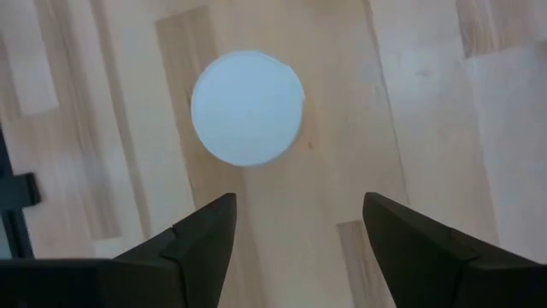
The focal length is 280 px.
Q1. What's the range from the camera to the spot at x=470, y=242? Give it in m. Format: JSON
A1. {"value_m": 0.065}

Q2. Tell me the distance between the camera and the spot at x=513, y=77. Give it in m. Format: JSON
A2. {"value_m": 0.150}

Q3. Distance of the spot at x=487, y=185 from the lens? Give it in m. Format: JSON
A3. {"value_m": 0.156}

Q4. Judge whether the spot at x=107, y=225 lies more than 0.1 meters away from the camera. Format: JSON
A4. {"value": true}

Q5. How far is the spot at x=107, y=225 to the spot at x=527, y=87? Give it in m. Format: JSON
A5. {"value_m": 0.279}

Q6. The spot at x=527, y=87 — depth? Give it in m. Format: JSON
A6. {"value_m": 0.149}

